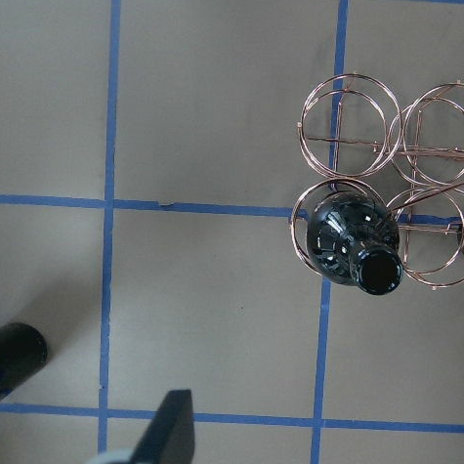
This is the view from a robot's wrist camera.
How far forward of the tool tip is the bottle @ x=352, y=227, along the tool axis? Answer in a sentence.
Only counting the approach direction, the bottle @ x=352, y=227 is forward of the fingertip plane by 6.8 inches.
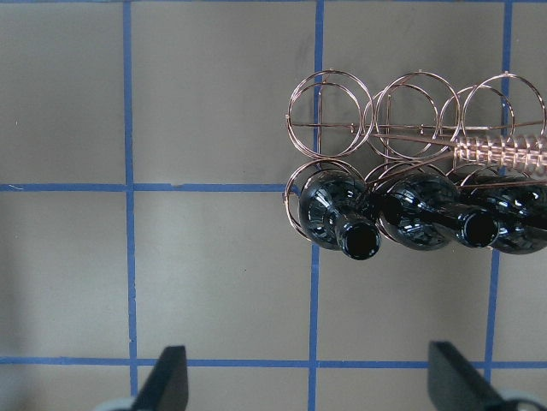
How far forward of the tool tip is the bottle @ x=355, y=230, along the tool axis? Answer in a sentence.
Only counting the approach direction, the bottle @ x=355, y=230 is forward of the fingertip plane by 4.3 inches.
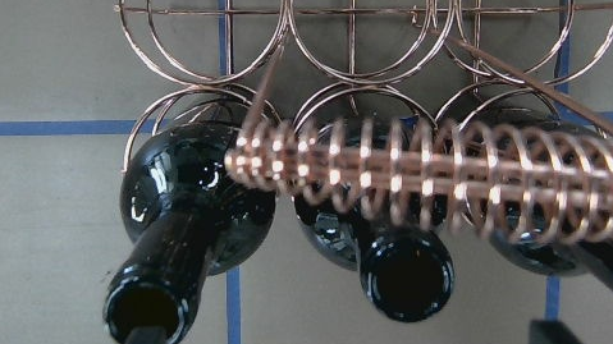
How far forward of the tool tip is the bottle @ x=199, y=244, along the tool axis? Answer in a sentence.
Only counting the approach direction, the bottle @ x=199, y=244 is forward of the fingertip plane by 1.9 inches.
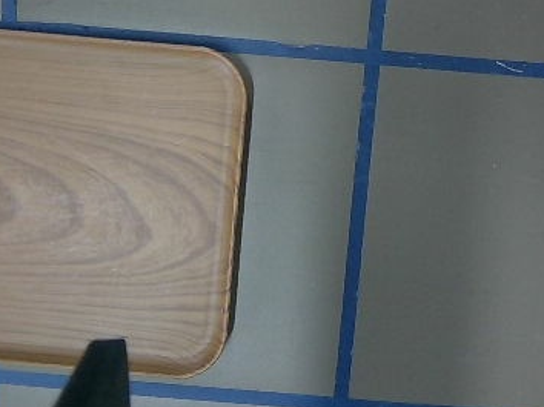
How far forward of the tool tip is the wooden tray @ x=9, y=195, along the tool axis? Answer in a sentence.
Only counting the approach direction, the wooden tray @ x=9, y=195 is forward of the fingertip plane by 12.6 inches.
